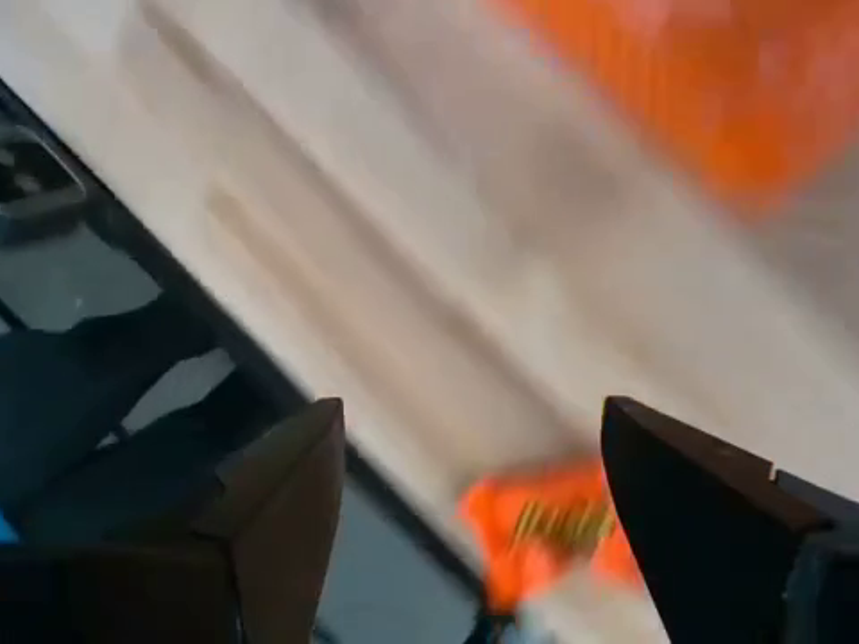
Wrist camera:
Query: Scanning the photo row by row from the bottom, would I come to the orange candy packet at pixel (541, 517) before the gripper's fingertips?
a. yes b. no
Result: a
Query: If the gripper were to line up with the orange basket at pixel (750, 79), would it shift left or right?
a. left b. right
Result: b
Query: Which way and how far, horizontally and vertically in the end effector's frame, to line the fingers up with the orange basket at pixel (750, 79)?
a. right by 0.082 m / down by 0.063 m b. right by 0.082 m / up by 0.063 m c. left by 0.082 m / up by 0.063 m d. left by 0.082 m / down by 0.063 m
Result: b
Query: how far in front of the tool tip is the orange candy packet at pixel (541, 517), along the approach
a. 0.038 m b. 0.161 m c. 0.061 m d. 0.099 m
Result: d
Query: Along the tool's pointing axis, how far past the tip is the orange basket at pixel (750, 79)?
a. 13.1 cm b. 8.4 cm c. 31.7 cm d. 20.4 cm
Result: b
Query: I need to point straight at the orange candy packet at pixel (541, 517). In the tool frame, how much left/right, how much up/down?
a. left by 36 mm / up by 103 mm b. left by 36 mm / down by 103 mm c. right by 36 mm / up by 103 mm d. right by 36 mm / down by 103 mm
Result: d
